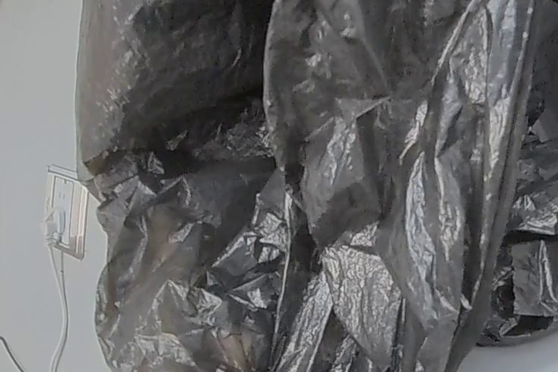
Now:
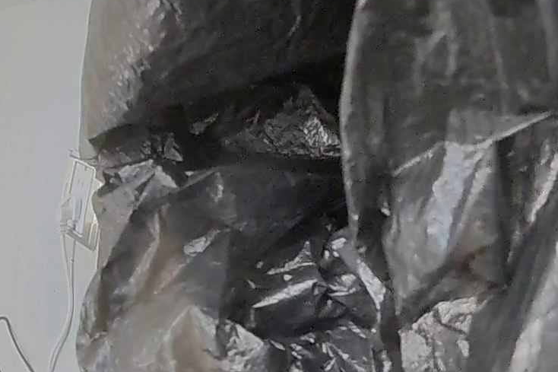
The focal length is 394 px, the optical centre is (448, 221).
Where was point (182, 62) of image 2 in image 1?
[154, 94]
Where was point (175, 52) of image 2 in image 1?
[148, 88]
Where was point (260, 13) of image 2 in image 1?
[219, 52]
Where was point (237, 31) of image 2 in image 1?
[204, 68]
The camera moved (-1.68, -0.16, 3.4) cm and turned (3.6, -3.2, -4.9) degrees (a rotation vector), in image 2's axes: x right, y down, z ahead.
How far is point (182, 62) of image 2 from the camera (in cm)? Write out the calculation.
In image 1: (154, 94)
Lens distortion: too large to triangulate
Depth by eye ≈ 8.6 cm
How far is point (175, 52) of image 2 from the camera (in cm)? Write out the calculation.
In image 1: (148, 88)
Lens distortion: too large to triangulate
Depth by eye ≈ 8.2 cm
